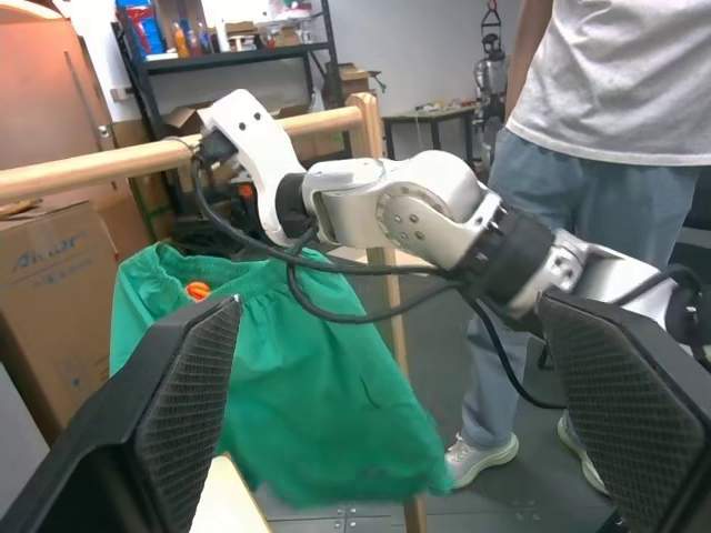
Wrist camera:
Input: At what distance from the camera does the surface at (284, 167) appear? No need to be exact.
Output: It's roughly 31 cm from the lens.
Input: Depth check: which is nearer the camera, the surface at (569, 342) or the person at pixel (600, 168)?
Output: The surface at (569, 342).
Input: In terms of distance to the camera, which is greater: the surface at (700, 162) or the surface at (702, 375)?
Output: The surface at (700, 162) is further away.
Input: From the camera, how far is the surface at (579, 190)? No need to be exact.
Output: Maybe 81 cm.
